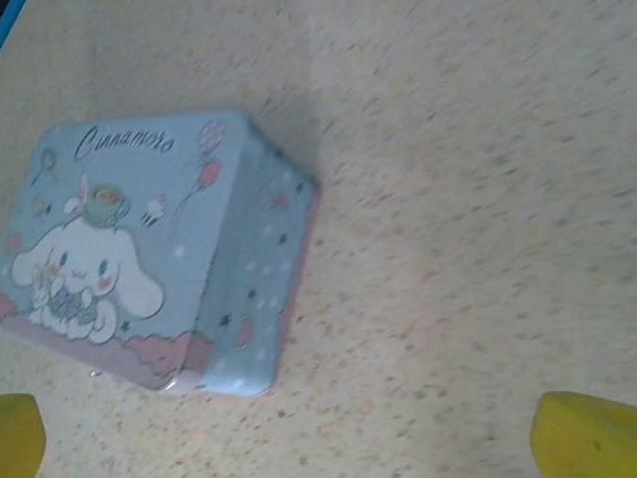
Does the lilac cartoon tin at (151, 251) stretch wider than 20 centimeters? (Y/N) -> N
Quick one: depth of the lilac cartoon tin at (151, 251), in cm? Reply in plain English. -> The range from the camera to the lilac cartoon tin at (151, 251) is 22.6 centimeters.
